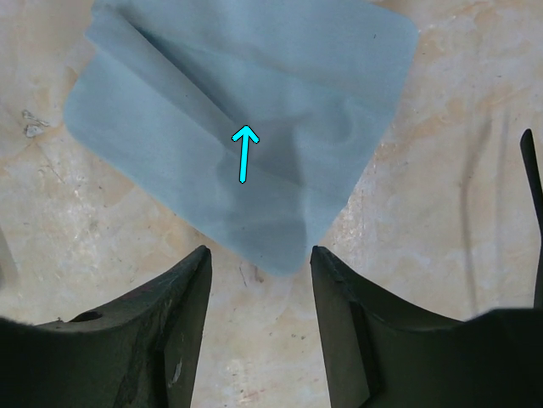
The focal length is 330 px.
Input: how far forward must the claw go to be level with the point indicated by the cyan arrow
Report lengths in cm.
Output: 4.5
